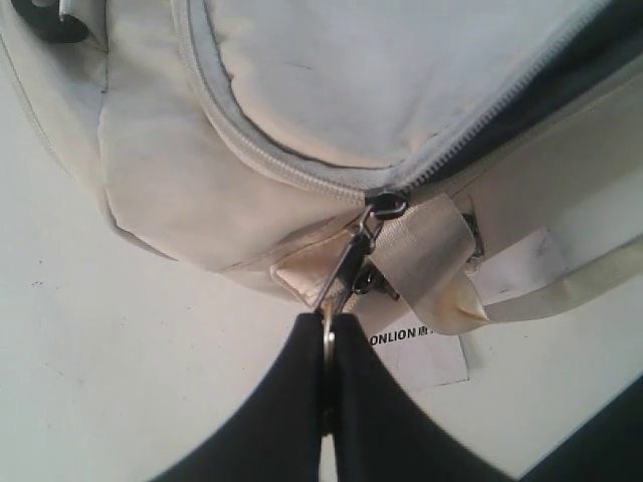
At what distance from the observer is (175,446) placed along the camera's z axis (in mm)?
324

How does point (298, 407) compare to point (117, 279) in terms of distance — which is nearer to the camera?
point (298, 407)

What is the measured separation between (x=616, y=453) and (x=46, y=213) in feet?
1.344

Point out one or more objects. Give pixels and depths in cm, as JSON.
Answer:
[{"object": "white printed label", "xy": [422, 354], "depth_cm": 30.7}]

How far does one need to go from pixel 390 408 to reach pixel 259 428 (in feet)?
0.067

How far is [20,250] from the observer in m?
0.376

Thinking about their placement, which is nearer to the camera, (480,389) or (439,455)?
(439,455)

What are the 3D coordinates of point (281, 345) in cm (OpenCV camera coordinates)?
(-2.5, 8.4, 32.7)

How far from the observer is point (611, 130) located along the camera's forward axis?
12.43 inches

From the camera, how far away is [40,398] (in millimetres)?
349

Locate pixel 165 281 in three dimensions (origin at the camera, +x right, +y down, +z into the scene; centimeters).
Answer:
(-11.0, 4.5, 35.1)

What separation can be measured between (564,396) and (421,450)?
27.0cm

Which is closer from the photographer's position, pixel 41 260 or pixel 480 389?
pixel 480 389

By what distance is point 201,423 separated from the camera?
0.325 m

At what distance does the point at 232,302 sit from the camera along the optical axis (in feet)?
1.114

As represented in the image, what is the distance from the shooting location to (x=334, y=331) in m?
0.104

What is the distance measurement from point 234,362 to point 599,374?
22.3 cm

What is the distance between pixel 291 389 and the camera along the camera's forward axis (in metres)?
0.083
